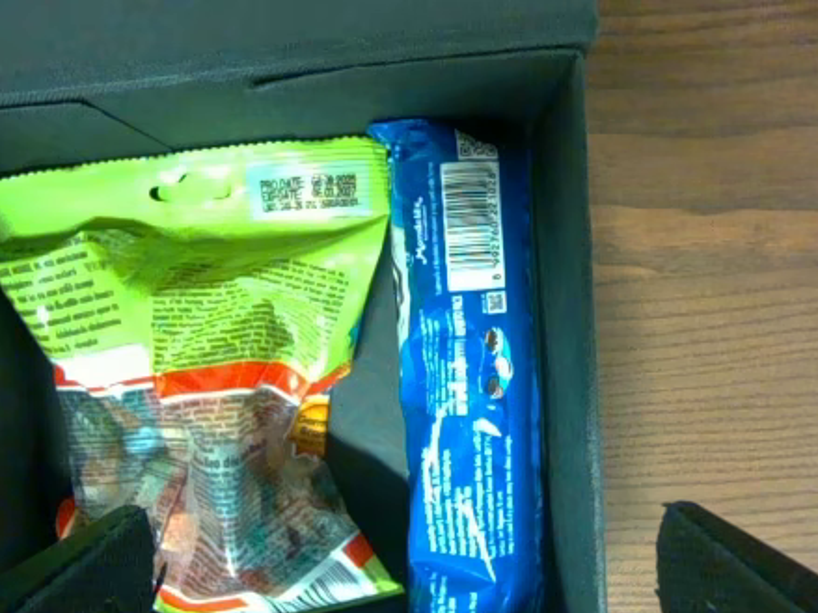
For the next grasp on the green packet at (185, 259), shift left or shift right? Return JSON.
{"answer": "left"}

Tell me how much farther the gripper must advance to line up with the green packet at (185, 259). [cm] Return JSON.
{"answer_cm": 10.4}

